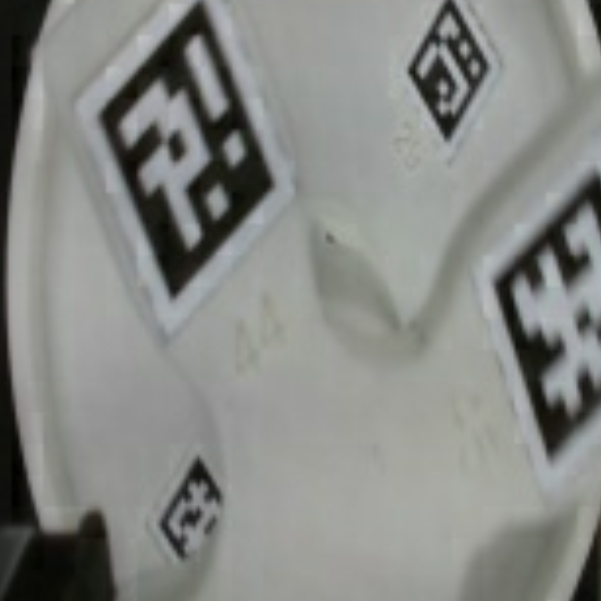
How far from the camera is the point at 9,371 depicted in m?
0.221

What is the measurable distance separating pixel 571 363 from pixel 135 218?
0.069 metres

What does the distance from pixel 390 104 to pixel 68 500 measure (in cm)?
13.0

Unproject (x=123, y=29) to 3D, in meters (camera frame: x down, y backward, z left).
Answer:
(-0.022, -0.091, 0.026)

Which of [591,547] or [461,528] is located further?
[591,547]

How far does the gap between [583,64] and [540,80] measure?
1.5 cm

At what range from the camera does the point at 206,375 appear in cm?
9.7

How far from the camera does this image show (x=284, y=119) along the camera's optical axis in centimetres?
20.3

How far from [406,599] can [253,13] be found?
13.0 cm

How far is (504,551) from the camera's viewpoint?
22.0 cm

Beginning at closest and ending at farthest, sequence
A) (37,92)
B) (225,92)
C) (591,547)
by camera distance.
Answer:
(225,92)
(37,92)
(591,547)

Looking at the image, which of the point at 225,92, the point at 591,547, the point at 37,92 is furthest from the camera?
the point at 591,547

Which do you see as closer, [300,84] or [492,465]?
[492,465]

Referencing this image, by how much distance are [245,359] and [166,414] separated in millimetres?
126

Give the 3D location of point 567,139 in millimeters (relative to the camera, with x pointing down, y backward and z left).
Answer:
(-14, -93, -41)

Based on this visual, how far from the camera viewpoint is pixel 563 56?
194mm

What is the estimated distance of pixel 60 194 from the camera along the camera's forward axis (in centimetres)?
20.5

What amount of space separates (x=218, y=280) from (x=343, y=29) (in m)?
0.117

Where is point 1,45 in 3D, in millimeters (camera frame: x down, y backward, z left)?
(-48, -209, 98)

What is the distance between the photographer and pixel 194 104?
0.093 metres

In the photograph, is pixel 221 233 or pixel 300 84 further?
pixel 300 84

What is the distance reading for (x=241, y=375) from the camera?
0.319 feet

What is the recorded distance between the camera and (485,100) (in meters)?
0.202
